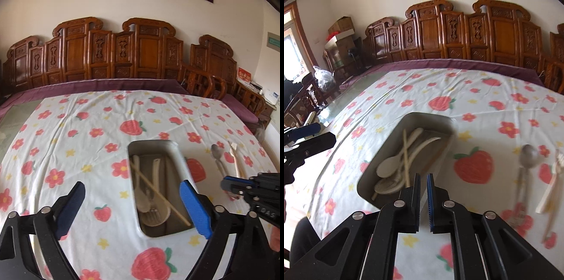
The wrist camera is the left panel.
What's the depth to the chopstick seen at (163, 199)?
Maybe 23.8 centimetres.
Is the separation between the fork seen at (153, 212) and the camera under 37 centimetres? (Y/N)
Y.
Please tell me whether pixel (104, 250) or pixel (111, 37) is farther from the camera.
Probably pixel (111, 37).
